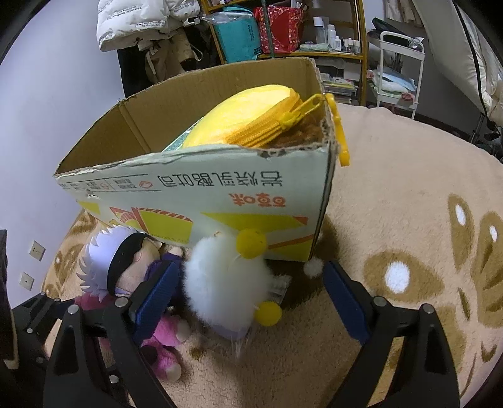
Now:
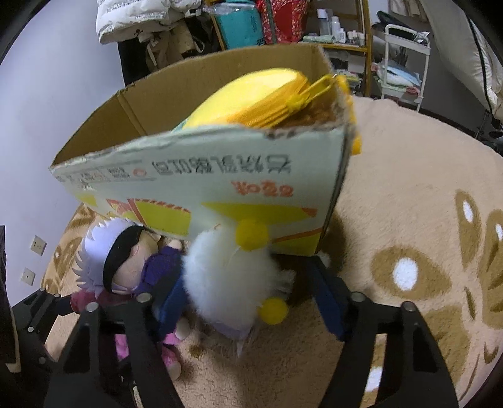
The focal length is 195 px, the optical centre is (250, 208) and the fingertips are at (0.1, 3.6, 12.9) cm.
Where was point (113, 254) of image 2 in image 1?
[117, 260]
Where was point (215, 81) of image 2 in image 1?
[214, 94]
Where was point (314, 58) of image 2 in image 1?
[308, 72]
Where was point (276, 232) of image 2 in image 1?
[272, 239]
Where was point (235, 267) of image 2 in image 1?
[234, 273]
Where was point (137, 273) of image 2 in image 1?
[139, 278]
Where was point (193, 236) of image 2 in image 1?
[194, 243]
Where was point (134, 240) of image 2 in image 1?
[137, 247]
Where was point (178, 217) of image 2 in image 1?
[180, 226]
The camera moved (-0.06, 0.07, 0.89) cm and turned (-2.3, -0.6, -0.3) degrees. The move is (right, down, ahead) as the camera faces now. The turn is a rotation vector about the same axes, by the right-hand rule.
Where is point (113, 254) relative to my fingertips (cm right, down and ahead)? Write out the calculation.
In image 1: (117, 260)
Lens distortion: too large to triangulate
Depth by eye ≈ 11.4 cm
Right of the camera ≈ -10.1 cm
Down from the camera ≈ 3.4 cm
From the fingertips = (right, down, depth) - fingertips = (-10.1, 3.4, 11.4) - (0.1, 3.6, 12.9) = (-10.2, -0.2, -1.5) cm
Is that point where the fingertips would close? no
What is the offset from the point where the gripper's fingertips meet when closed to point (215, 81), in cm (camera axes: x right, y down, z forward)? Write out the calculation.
In image 1: (214, 94)
Lens distortion: too large to triangulate
Depth by eye ≈ 16.6 cm
Right of the camera ≈ -3.6 cm
Down from the camera ≈ -13.0 cm
From the fingertips = (right, down, depth) - fingertips = (-3.6, -13.0, 16.6) - (0.1, 3.6, 12.9) = (-3.7, -16.6, 3.7) cm
Is that point where the fingertips would close? no
